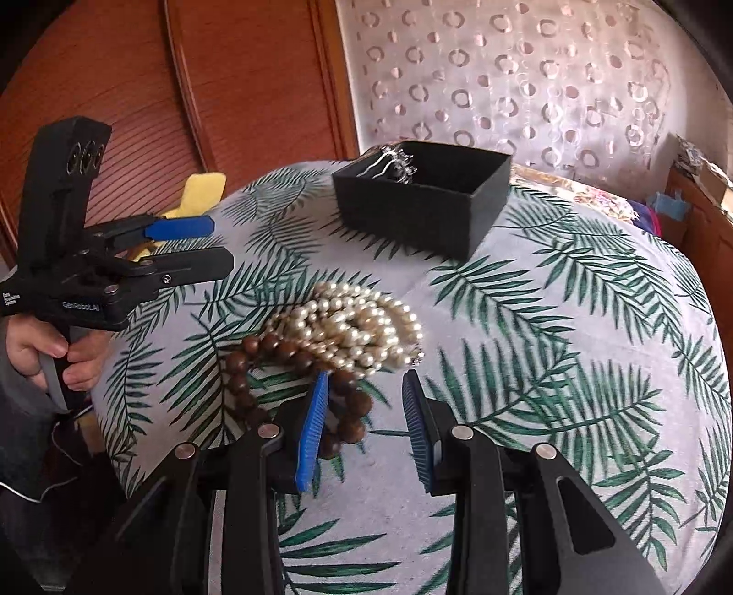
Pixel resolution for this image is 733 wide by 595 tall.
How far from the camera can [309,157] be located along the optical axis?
44.99 inches

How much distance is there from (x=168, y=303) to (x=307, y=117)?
3.835 ft

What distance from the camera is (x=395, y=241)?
237 millimetres

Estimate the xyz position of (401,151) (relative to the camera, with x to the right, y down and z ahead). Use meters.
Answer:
(0.039, -0.169, 0.268)

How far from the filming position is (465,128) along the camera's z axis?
164.4cm

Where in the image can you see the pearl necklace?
[353,325]

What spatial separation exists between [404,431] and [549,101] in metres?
2.104

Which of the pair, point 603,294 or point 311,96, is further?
point 311,96

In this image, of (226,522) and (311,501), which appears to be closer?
(226,522)

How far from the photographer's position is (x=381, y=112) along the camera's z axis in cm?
186.3

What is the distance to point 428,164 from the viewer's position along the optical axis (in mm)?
279

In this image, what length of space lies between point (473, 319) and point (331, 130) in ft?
4.499

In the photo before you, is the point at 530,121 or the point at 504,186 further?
the point at 530,121

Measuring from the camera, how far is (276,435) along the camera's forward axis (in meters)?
0.074

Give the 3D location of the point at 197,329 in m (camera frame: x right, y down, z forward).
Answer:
(-0.136, 0.017, 0.201)

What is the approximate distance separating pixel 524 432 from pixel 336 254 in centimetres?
19.3

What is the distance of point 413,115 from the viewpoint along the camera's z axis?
1762 mm

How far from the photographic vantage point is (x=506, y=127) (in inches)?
57.84
